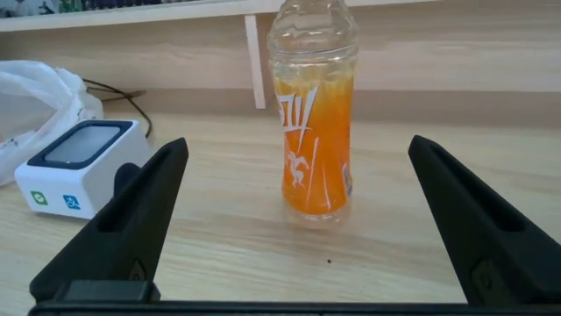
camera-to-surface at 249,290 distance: 9.2 inches.
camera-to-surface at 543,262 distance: 2.6 inches.
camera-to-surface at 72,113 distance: 18.2 inches.
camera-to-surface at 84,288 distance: 2.3 inches.
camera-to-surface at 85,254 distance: 2.7 inches.
